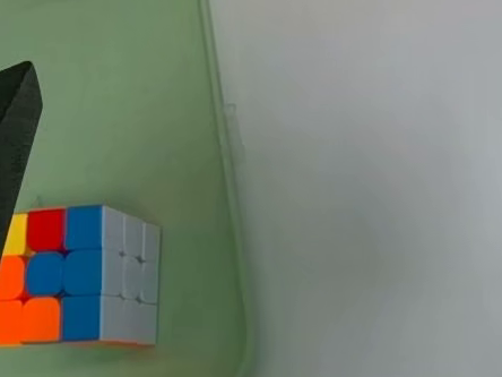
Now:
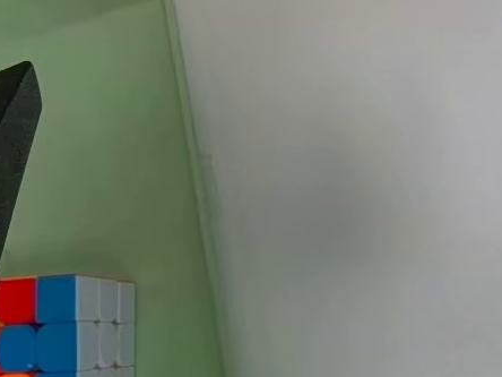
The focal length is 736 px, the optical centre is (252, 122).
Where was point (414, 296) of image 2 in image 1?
[427, 239]
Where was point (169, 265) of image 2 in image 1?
[191, 210]
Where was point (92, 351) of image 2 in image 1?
[114, 279]
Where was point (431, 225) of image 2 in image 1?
[445, 172]
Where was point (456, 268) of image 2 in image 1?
[469, 213]
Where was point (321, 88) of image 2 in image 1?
[342, 43]
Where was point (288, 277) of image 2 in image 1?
[306, 222]
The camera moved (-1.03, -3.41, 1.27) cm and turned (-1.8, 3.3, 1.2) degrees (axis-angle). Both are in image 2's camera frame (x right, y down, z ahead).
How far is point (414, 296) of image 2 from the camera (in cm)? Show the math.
Same point in image 1: (427, 239)
Lens distortion: small
Without the rotation = (427, 239) rotated by (1.8, -3.3, -1.2) degrees = (384, 211)
Parallax in y = 211 - 296 = -85 px
Pixels from centre = 211 - 122 = 89 px
Depth = (focal length * move down - pixels from centre * move ahead) / parallax = (736 * (-3.41) - 89 * 1.27) / (-85) = (-2509.76 - 113.03) / (-85) = -2622.79 / (-85) = 30.9 cm
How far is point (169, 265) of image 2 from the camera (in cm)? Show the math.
Same point in image 1: (191, 210)
Lens distortion: small
Without the rotation = (191, 210) rotated by (1.8, -3.3, -1.2) degrees = (150, 189)
Parallax in y = 189 - 265 = -76 px
Pixels from centre = 189 - 122 = 67 px
Depth = (focal length * move down - pixels from centre * move ahead) / parallax = (736 * (-3.41) - 67 * 1.27) / (-76) = (-2509.76 - 85.09) / (-76) = -2594.85 / (-76) = 34.1 cm
